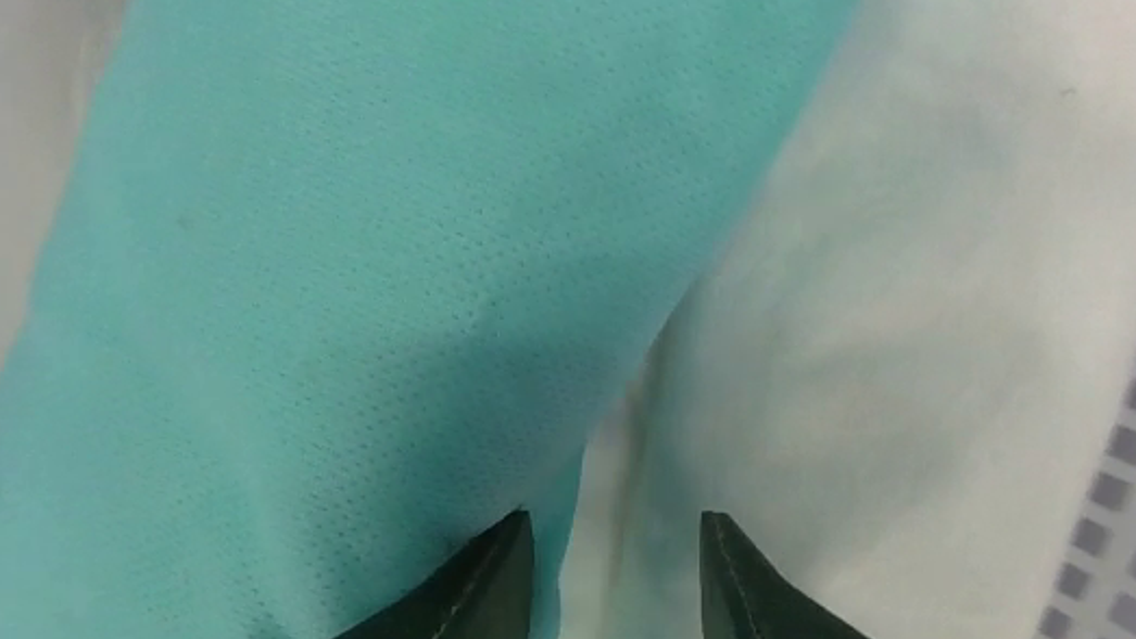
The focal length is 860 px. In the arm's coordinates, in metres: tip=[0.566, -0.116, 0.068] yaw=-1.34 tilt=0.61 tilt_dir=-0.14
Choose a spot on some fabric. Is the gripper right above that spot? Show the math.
Fabric: at (418, 155)
Where the gripper would land: (591, 488)
Gap right in the image ≈ -0.027 m
Gap up in the image ≈ 0.063 m
Image right, in the arm's axes = (cos(yaw), sin(yaw)) = (cos(-1.34), sin(-1.34)) = (0.229, -0.973)
Image up, in the arm's axes = (-sin(yaw), cos(yaw)) = (0.973, 0.229)
Move = gap right · image right + gap up · image up = -0.027 · (0.229, -0.973) + 0.063 · (0.973, 0.229) = (0.055, 0.041) m
Goal = tip + move = (0.566, -0.116) + (0.055, 0.041) = (0.621, -0.075) m
Length of the move = √(0.055² + 0.041²) = 0.069 m
Lined up (within 0.02 m)? 0.069 ≥ 0.02, so no
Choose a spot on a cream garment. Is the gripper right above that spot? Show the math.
Cream garment: at (891, 381)
Where the gripper would land: (591, 488)
Gap right in the image ≈ 0.052 m
Gap up in the image ≈ 0.023 m
Image right, in the arm's axes = (cos(yaw), sin(yaw)) = (cos(-1.34), sin(-1.34)) = (0.229, -0.973)
Image up, in the arm's axes = (-sin(yaw), cos(yaw)) = (0.973, 0.229)
Move = gap right · image right + gap up · image up = 0.052 · (0.229, -0.973) + 0.023 · (0.973, 0.229) = (0.034, -0.045) m
Goal = tip + move = (0.566, -0.116) + (0.034, -0.045) = (0.600, -0.161) m
Length of the move = √(0.034² + (-0.045)²) = 0.056 m
Lined up (within 0.02 m)? 0.056 ≥ 0.02, so no
